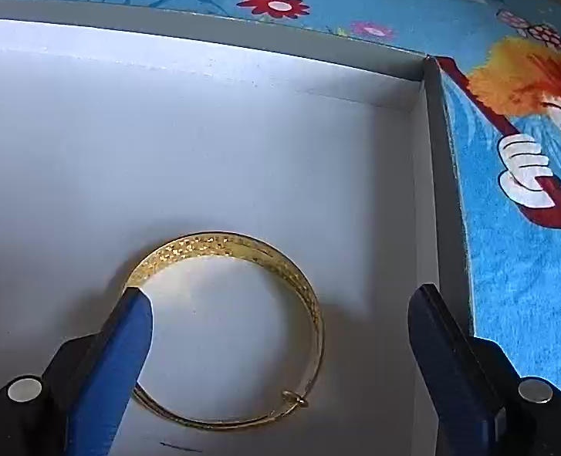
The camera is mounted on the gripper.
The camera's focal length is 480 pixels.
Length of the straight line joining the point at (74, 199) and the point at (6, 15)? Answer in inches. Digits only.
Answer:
4.7
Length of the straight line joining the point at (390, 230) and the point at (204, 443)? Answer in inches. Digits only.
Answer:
3.7
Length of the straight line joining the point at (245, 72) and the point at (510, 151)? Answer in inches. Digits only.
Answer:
5.1
